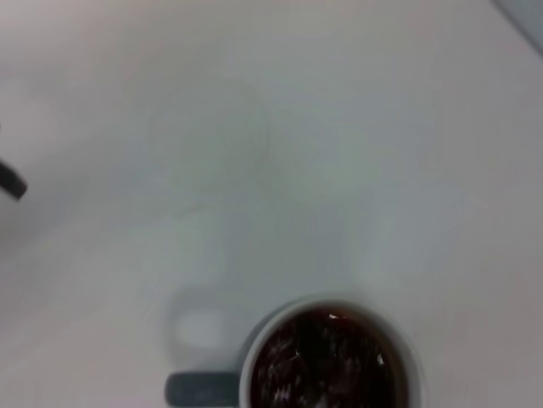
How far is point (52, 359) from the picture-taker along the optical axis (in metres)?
0.302

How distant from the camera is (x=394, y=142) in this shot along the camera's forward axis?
34.9 centimetres

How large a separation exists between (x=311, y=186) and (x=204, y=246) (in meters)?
0.080

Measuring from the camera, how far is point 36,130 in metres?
0.346

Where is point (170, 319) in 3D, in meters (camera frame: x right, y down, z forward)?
(-0.064, 0.069, 0.310)

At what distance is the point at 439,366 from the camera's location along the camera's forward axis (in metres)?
0.304

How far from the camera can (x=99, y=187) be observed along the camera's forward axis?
335 millimetres

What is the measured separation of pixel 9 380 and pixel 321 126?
24.6 centimetres

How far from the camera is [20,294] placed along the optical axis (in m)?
0.313

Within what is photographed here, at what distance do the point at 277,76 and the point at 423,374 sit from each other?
0.216m

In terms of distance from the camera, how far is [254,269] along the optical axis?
0.320 meters

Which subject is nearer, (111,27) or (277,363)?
(277,363)

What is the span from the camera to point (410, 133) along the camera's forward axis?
0.351 m

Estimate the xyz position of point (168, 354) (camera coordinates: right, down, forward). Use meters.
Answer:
(-0.064, 0.087, 0.304)

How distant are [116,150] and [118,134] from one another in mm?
11

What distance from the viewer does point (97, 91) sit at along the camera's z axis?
35.6 centimetres

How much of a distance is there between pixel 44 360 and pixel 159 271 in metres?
0.082

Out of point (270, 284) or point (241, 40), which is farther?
point (241, 40)

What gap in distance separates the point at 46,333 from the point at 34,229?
0.214 feet

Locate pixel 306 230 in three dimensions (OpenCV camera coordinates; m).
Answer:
(0.019, 0.016, 0.328)
